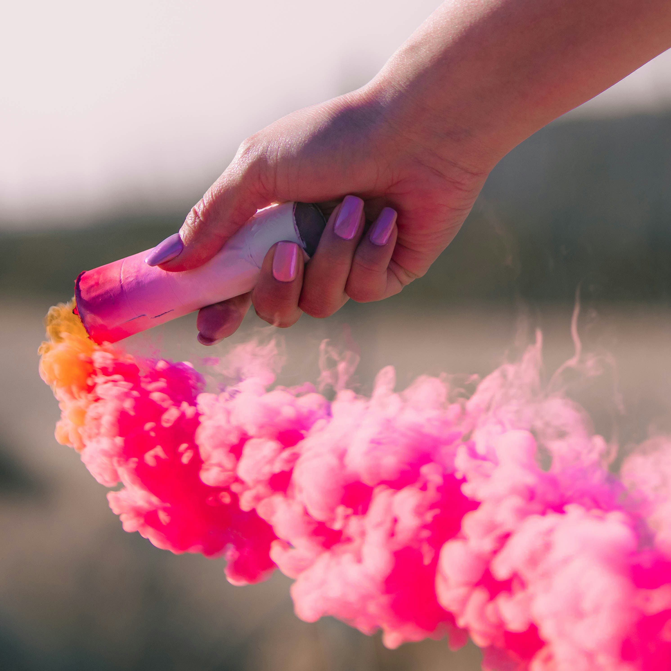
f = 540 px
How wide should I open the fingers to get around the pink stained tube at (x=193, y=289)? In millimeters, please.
Roughly 32 millimeters.
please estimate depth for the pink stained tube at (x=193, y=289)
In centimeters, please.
Roughly 22.7 centimeters.
